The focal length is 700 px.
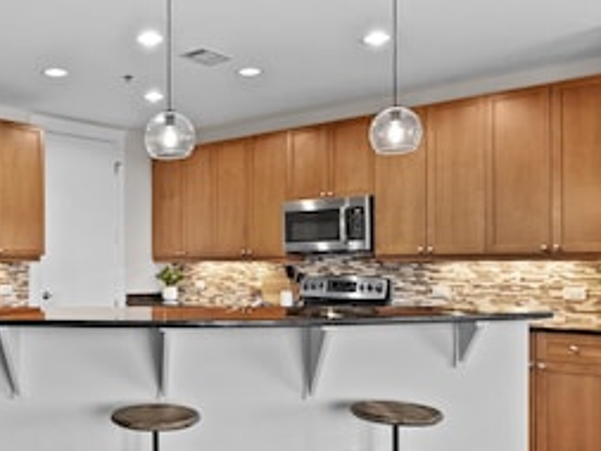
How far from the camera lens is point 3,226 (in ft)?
17.6

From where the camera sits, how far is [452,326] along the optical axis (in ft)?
10.3

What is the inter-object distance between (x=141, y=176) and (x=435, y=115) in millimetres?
3001

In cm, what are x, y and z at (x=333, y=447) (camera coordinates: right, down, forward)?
(12, 95, 299)

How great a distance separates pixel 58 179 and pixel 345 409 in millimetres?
4191

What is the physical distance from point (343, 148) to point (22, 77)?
2.58 meters

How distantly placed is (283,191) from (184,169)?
1.19 metres

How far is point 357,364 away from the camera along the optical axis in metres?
3.06

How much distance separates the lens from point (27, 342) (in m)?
2.76

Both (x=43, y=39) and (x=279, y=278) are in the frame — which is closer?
(x=43, y=39)

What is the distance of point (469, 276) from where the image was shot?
560cm

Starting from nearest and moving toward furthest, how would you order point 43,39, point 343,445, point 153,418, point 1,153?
1. point 153,418
2. point 343,445
3. point 43,39
4. point 1,153

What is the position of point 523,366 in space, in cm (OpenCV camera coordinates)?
(93, 62, 323)

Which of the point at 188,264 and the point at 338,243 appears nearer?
the point at 338,243

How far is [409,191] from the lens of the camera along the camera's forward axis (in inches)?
218

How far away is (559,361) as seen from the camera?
15.1ft

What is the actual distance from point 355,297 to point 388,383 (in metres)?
2.65

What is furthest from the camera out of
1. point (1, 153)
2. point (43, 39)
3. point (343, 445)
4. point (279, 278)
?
point (279, 278)

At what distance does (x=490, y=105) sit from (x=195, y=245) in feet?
9.53

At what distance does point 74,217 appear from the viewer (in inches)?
251

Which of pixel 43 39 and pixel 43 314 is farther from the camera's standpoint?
pixel 43 39

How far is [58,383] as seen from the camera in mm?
2763

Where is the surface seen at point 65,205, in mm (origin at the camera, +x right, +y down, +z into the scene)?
(-2205, -190, 6284)
